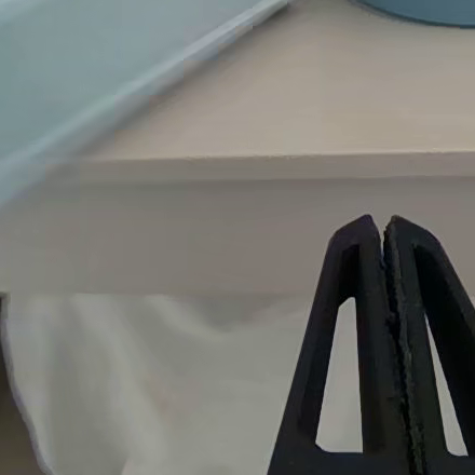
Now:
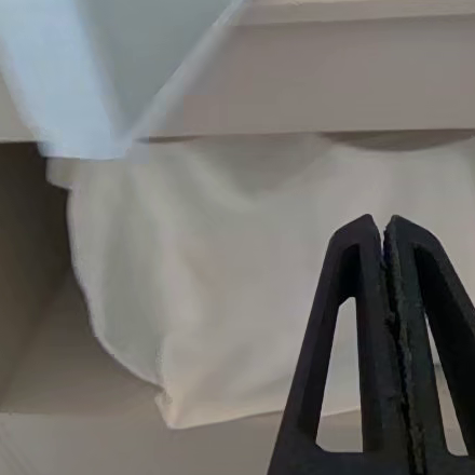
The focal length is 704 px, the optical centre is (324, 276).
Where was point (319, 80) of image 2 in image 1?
[295, 242]
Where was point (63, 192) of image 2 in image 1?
hidden
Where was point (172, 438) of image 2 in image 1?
out of view
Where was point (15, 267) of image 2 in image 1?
out of view
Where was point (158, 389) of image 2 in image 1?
out of view
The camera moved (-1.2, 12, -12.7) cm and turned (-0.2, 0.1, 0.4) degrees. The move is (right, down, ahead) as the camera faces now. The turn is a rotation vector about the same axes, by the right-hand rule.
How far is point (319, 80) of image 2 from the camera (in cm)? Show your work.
In image 1: (295, 242)
Lens distortion: small
Corrected for the turn = (295, 242) rotated by (0.2, -0.1, -0.4) degrees = (294, 240)
Shift in y = 240 - 80 = 160 px
Pixels from centre = 240 - 276 = -36 px
Depth = (focal length * move down - pixels from centre * move ahead) / shift = (704 * 12 - (-36) * (-12.7)) / 160 = (8448 - 457.2) / 160 = 7990.8 / 160 = 49.9 cm
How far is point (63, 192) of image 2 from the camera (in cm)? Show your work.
In image 1: hidden, so can't triangulate
Estimated depth: about 100.8 cm
